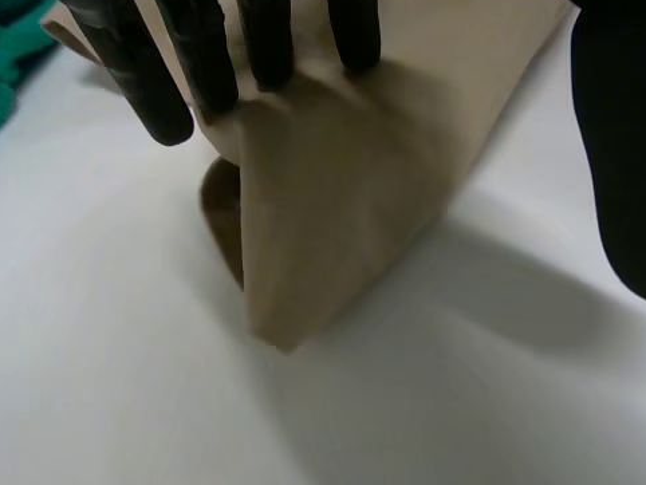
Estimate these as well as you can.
closer one? pixel (73, 290) / pixel (28, 11)
(A) pixel (73, 290)
(B) pixel (28, 11)
(A) pixel (73, 290)
Is pixel (65, 328) less than 30cm from the camera?
(A) Yes
(B) No
(A) Yes
What's the camera depth reading for pixel (54, 192)?
(A) 84.6cm
(B) 50.2cm
(C) 29.8cm
(D) 17.7cm
(C) 29.8cm
Can you tell me which is farther away, pixel (4, 324) or pixel (86, 177)?
(A) pixel (4, 324)
(B) pixel (86, 177)
(B) pixel (86, 177)
